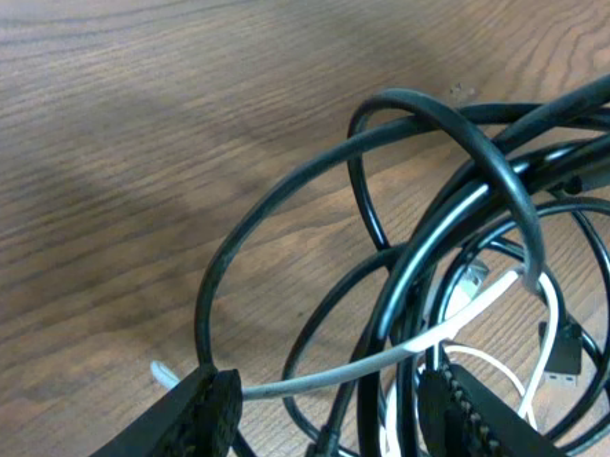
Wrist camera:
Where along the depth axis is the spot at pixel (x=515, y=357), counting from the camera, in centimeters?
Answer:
about 30.0 centimeters
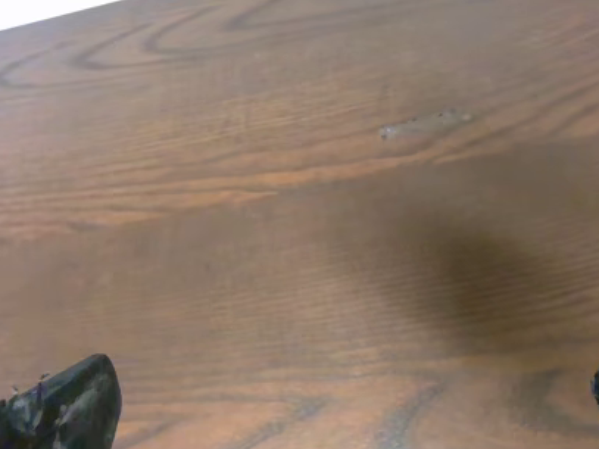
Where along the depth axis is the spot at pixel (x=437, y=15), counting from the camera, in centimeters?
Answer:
about 47.9 centimeters
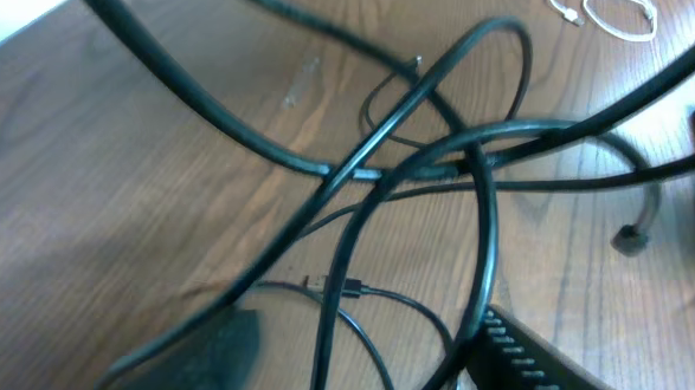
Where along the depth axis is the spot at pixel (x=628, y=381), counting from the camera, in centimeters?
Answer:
about 26.8 centimeters
